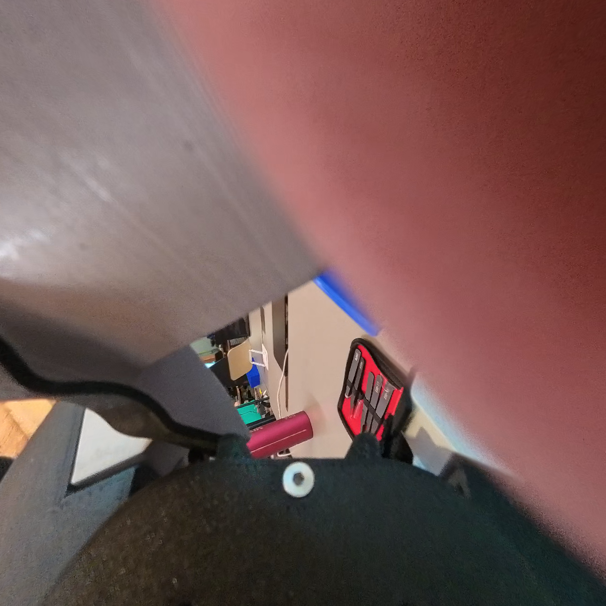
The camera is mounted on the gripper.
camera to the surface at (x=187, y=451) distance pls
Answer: About 67mm
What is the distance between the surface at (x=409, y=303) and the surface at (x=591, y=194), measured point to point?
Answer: About 33mm
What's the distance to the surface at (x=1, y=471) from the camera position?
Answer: About 745mm
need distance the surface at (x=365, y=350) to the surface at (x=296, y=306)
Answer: About 223mm
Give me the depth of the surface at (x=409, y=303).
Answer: About 60mm
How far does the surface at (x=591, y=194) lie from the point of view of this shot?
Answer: About 36mm
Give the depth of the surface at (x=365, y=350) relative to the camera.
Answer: About 304mm
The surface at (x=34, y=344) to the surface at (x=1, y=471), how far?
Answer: About 1214mm
